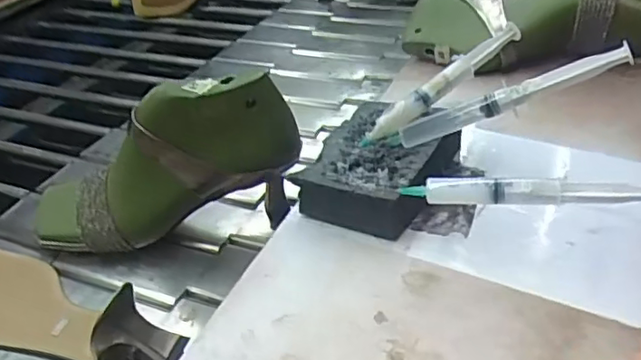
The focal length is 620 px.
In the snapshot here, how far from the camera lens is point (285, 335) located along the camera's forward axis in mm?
356

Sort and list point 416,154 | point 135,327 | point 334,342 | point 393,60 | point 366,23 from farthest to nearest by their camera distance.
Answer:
point 366,23, point 393,60, point 416,154, point 135,327, point 334,342

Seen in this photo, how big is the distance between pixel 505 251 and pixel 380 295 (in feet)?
0.298

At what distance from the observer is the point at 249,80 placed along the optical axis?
47.1 cm

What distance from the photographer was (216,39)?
36.55 inches

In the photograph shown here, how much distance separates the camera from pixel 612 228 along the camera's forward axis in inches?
16.26

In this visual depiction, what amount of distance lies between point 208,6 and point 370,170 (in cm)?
71.7

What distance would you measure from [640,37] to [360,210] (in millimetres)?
349

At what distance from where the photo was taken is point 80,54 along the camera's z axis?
36.01 inches

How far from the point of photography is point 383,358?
339 mm

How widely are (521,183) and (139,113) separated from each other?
11.08 inches

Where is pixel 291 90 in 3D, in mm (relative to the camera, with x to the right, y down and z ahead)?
(-34, -105, 734)

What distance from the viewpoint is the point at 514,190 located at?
1.245 feet

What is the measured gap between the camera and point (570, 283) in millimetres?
376

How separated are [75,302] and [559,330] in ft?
1.118

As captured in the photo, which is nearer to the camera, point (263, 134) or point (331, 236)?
point (331, 236)

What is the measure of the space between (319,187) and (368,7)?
0.606m

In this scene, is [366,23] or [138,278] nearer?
[138,278]

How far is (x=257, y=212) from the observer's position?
55.2 cm

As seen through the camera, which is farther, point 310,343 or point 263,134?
point 263,134

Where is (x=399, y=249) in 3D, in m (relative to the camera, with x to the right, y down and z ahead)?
(0.052, 0.046, 0.409)

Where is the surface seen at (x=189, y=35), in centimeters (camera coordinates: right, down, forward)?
(-19.8, -21.8, 94.1)

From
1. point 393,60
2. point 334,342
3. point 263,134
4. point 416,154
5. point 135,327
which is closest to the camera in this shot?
point 334,342
